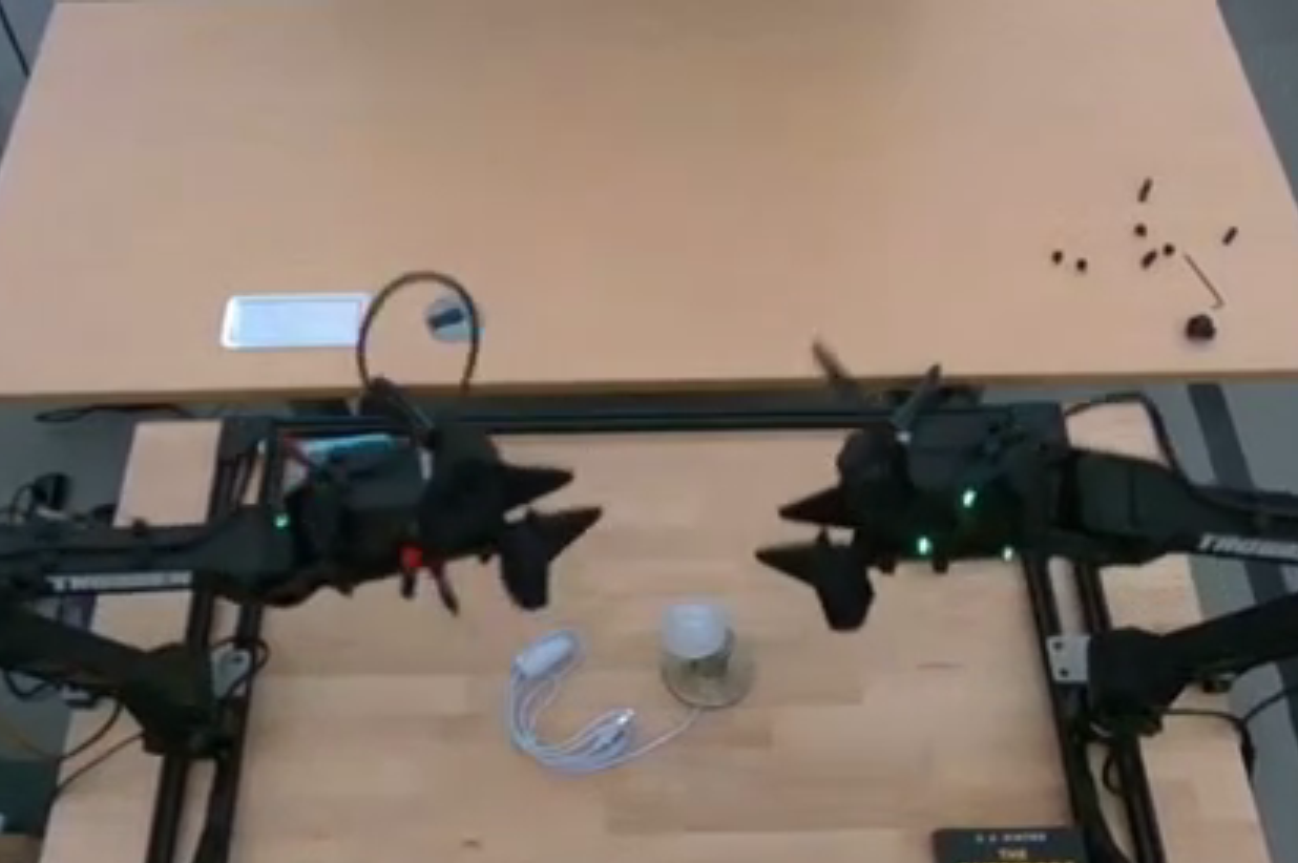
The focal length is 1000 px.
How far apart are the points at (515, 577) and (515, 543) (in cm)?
2.6
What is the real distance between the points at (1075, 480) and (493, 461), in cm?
41.8
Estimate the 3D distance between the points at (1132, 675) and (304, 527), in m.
0.712
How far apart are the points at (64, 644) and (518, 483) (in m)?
0.385
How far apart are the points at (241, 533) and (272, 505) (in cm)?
3.2
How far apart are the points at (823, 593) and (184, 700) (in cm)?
56.8
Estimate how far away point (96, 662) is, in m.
0.827
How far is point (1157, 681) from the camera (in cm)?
88.3
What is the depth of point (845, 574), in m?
0.714
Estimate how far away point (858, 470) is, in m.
0.718
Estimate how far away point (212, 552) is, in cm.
72.4
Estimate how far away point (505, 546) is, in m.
0.758
